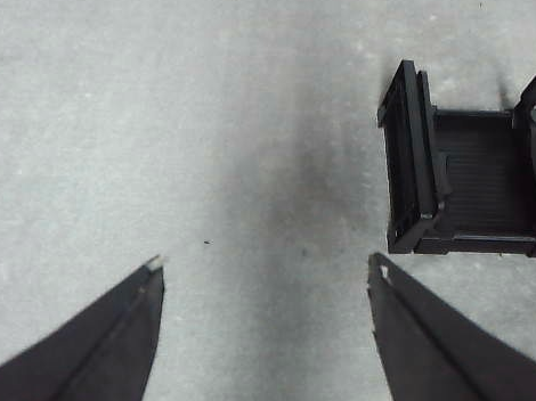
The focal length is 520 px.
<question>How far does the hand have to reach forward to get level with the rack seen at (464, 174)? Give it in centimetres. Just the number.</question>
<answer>26.9</answer>
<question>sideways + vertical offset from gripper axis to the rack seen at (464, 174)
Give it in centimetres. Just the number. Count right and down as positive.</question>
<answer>15.3, 9.2</answer>
